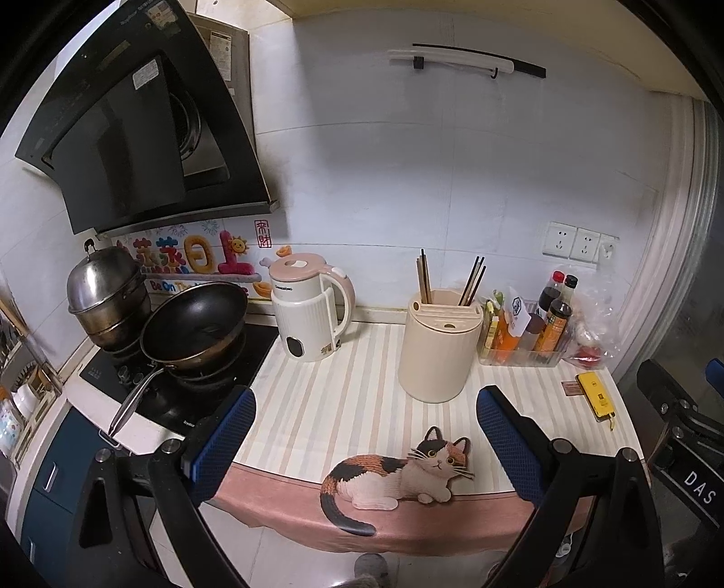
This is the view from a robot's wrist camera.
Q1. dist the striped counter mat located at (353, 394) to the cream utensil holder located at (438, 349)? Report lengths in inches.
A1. 8.8 in

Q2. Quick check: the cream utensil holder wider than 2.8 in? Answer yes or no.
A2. yes

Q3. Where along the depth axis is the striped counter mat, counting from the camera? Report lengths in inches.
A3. 23.0 in

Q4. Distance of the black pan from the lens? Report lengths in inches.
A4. 26.8 in

